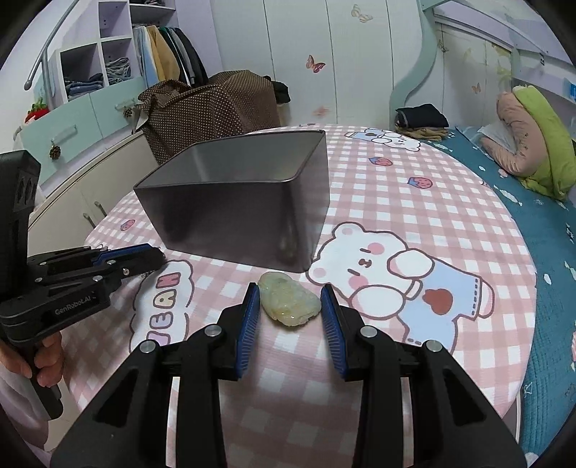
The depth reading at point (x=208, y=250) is 161 millimeters.
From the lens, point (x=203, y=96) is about 684 millimeters away.
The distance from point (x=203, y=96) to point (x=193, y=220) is 791 millimeters.
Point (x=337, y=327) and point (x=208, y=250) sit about 115 millimeters from each other.
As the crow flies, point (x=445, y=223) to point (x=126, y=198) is 452 millimeters.
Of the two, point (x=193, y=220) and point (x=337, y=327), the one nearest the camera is point (x=337, y=327).
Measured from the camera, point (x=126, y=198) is 314 millimeters away.
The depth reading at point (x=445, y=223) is 159 millimeters.
